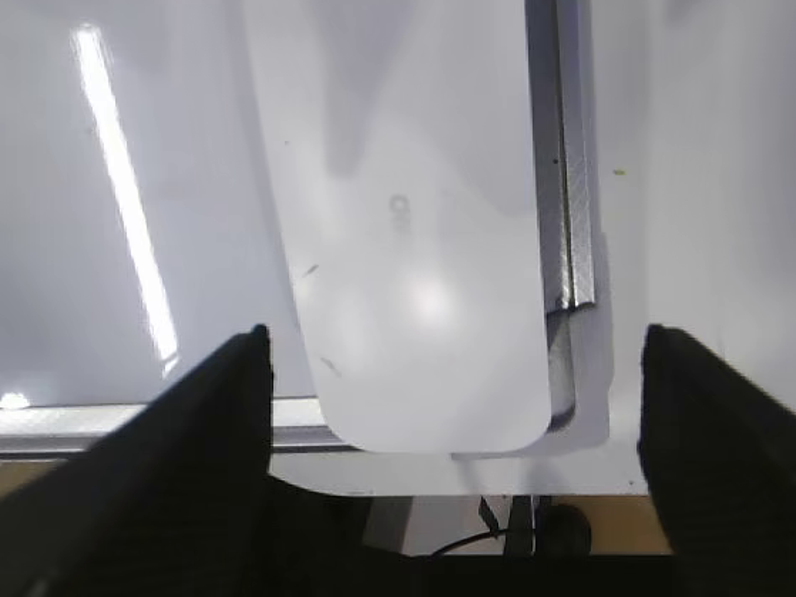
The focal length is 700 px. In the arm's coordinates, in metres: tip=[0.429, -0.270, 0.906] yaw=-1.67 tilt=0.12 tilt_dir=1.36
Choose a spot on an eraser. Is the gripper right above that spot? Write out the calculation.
Eraser: pixel (399, 185)
Going straight down, the gripper lands at: (471, 265)
Offset right in the picture: about -0.016 m
Offset up in the picture: about 0.018 m
Picture right, in the arm's axes = (cos(yaw), sin(yaw)) = (cos(-1.67), sin(-1.67)) = (-0.099, -0.995)
Picture up, in the arm's axes = (-sin(yaw), cos(yaw)) = (0.995, -0.099)
Move = offset right * picture right + offset up * picture up = -0.016 * (-0.099, -0.995) + 0.018 * (0.995, -0.099) = (0.019, 0.014) m
Target = tip + move = (0.429, -0.270) + (0.019, 0.014) = (0.448, -0.256) m
Distance to move = sqrt(0.019^2 + 0.014^2) = 0.024 m
Lined up (within 0.02 m)? 0.024 >= 0.02, so no
